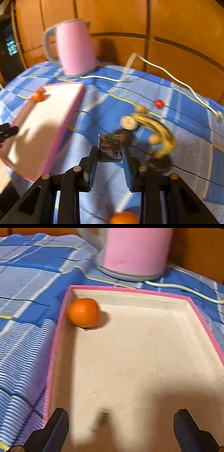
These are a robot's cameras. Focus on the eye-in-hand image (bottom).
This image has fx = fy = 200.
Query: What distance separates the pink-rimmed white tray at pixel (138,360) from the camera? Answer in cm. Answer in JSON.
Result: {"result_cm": 23}
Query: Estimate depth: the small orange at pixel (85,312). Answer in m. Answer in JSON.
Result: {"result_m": 0.23}
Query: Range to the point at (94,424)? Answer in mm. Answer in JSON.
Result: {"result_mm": 164}
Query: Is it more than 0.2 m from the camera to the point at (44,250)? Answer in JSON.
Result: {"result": true}
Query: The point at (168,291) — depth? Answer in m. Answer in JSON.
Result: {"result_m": 0.35}
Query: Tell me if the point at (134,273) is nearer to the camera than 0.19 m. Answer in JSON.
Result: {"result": false}
